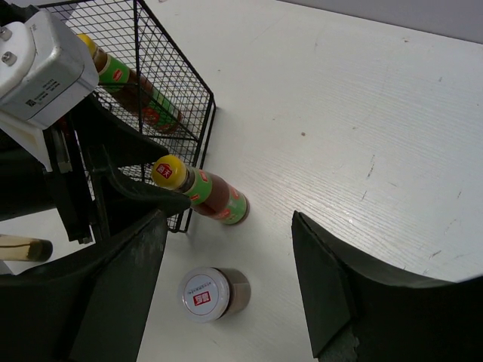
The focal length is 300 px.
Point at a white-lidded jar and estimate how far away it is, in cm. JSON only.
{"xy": [212, 293], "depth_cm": 33.1}
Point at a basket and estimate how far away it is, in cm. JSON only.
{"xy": [123, 26], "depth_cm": 66.8}
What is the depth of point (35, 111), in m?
0.145
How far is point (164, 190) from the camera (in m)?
0.244
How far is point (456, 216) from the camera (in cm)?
35.7
